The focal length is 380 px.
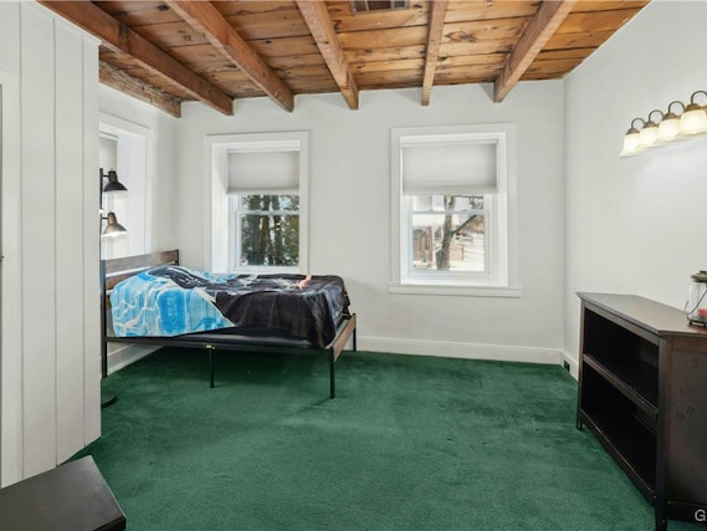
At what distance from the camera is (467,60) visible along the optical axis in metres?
3.08

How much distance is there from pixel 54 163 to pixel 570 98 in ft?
12.4

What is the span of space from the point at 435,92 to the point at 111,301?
339cm

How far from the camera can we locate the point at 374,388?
2.92 m

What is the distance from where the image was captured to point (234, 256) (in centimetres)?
419

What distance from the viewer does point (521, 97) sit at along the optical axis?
3.51m

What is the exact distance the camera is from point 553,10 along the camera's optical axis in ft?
6.97

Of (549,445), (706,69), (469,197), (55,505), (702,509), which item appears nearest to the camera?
(55,505)

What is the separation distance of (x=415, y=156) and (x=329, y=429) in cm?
263

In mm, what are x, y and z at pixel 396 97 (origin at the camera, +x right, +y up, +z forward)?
(415, 1611, 3681)

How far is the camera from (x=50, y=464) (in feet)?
6.26

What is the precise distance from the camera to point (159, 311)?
2.91 metres

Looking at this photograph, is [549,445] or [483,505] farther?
[549,445]

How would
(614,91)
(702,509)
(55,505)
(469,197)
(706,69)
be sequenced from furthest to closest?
(469,197) → (614,91) → (706,69) → (702,509) → (55,505)

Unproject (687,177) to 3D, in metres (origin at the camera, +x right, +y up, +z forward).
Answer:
(1.66, 0.44, 1.95)

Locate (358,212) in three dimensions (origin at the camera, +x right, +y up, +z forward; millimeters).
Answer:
(46, 527, 3765)

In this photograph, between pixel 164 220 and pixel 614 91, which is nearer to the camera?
pixel 614 91

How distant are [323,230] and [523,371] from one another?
222cm

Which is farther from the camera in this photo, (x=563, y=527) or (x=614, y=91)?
(x=614, y=91)

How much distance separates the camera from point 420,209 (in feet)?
12.6

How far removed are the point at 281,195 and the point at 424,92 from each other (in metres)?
1.73

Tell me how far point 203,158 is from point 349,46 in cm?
201

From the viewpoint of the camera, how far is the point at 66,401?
1.99 metres
